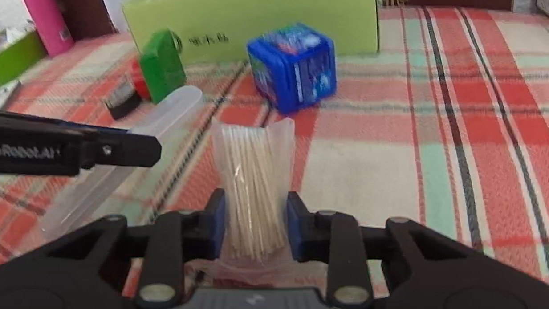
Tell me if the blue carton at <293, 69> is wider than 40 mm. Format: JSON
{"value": true}
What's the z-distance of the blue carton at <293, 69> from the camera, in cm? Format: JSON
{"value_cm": 25.1}
